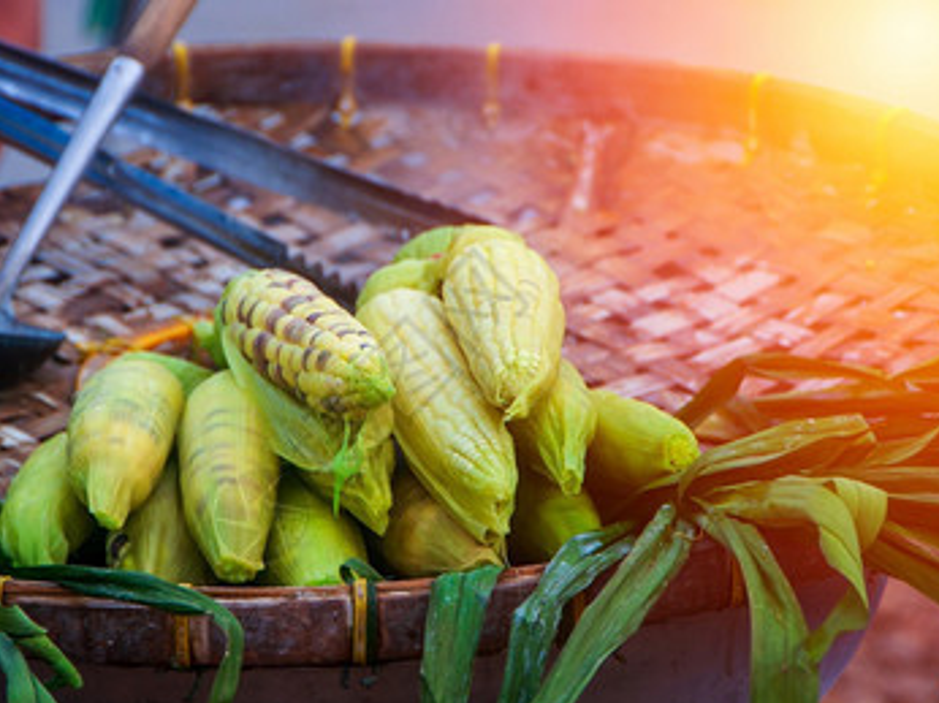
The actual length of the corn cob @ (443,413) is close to 17 centimetres.
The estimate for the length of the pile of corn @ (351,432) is 42 centimetres.
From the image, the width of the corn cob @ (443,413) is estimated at 6 centimetres.
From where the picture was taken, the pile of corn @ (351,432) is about 138 centimetres away.
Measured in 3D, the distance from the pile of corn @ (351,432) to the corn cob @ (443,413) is 6 centimetres.
